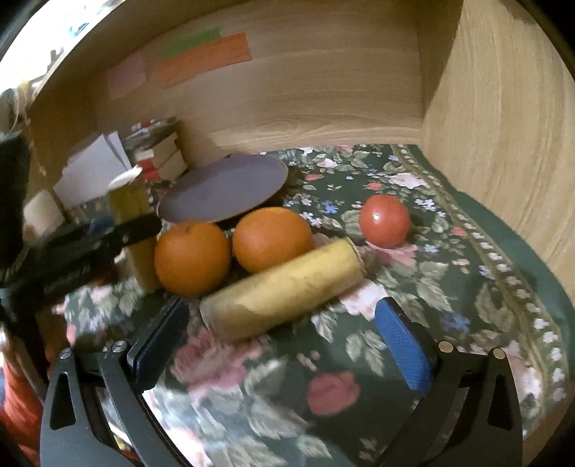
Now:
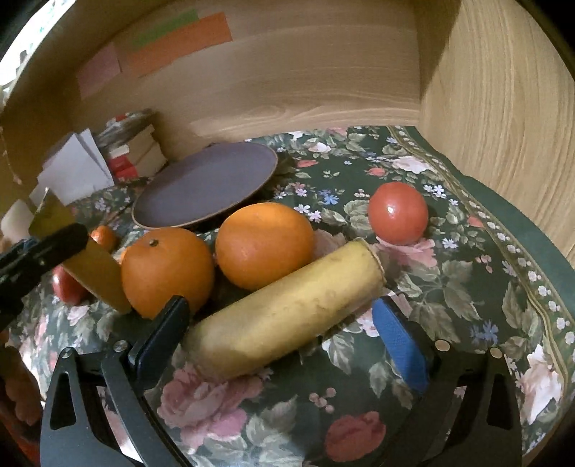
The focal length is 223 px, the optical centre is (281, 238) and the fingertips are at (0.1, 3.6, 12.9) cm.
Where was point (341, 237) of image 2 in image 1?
[336, 239]
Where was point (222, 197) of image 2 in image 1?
[237, 202]
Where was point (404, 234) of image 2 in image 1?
[388, 238]
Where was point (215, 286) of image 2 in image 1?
[229, 271]
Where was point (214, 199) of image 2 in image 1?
[229, 203]
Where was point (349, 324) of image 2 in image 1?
[334, 305]
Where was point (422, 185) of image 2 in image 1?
[413, 199]
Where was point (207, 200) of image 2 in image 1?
[224, 204]
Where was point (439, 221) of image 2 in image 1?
[424, 229]
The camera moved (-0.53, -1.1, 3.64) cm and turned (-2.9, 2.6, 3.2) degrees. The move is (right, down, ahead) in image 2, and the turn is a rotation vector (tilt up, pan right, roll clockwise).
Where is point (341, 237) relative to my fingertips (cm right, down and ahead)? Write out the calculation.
Same point in image 1: (336, 239)
Lens distortion: small
Without the rotation = (336, 239) rotated by (2.9, -2.6, -3.2) degrees = (325, 225)
Disparity in x = 325 − 341 = -16 px
Pixels from centre = 325 − 281 = 44 px
Depth = (focal length × move right − pixels from centre × move ahead) ÷ disparity = (223 × (-0.53) − 44 × 3.64) ÷ (-16) = (-118.19 − 160.16) ÷ (-16) = -278.35 ÷ (-16) = 17.4 cm
Right of the camera = (x − centre x) × depth ÷ focal length = (341 − 281) × 17.4 ÷ 223 = 4.7 cm
Down from the camera = (y − centre y) × depth ÷ focal length = (237 − 238) × 17.4 ÷ 223 = -0.1 cm
Offset = (right, down, depth) − fingertips = (4.7, -0.1, 17.4) − (0.1, 3.6, 12.9) = (4.6, -3.7, 4.5) cm
If I closed now, would that point be between the fingertips? no
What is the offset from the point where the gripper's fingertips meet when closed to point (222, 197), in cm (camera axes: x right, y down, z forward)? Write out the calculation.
Same point in image 1: (237, 202)
Lens distortion: small
Without the rotation = (237, 202) rotated by (2.9, -2.6, -3.2) degrees = (224, 193)
Disparity in y = 193 − 197 = -4 px, too small to triangulate
Depth by eye ≈ 23.5 cm
Right of the camera ≈ -6.4 cm
Down from the camera ≈ -4.5 cm
Offset = (right, down, depth) − fingertips = (-6.4, -4.5, 23.5) − (0.1, 3.6, 12.9) = (-6.5, -8.1, 10.6) cm
If I closed now, would that point be between the fingertips? no
